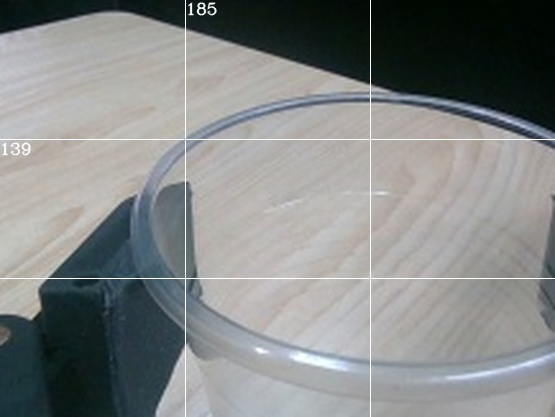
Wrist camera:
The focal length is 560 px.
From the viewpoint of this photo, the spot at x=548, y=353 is 55 mm away.
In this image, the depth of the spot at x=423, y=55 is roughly 782 mm.
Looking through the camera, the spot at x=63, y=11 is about 2239 mm away.
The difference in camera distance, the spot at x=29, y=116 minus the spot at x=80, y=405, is 259 mm.
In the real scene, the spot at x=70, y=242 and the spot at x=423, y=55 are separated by 664 mm, point to point.
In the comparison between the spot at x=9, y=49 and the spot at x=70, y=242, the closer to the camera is the spot at x=70, y=242.
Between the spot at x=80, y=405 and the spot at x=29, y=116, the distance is 296 mm.
